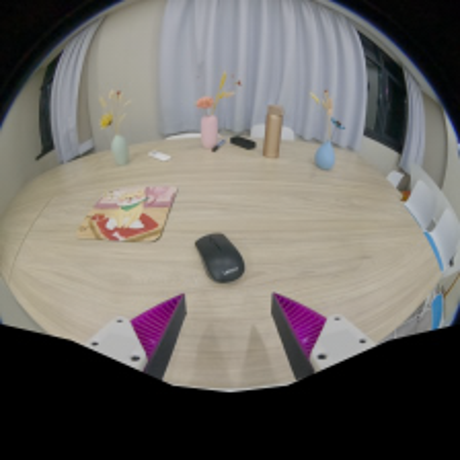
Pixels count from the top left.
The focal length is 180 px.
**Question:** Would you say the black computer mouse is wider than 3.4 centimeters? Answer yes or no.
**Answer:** Yes.

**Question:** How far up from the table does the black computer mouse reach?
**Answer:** 3.2 centimeters.

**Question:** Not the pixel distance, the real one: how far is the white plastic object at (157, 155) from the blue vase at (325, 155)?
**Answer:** 67.1 centimeters.

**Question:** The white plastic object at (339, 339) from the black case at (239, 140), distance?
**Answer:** 81.4 centimeters.

